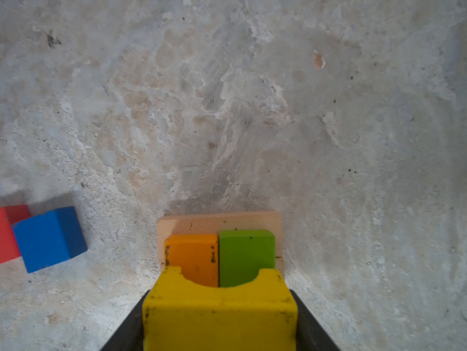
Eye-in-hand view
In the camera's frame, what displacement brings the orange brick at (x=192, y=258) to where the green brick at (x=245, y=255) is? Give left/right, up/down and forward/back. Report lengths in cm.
2.8 to the right, then 0.2 up, then 0.1 back
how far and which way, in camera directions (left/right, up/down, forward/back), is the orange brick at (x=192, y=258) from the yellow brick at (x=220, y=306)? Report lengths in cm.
1.5 to the left, then 0.6 up, then 3.2 forward
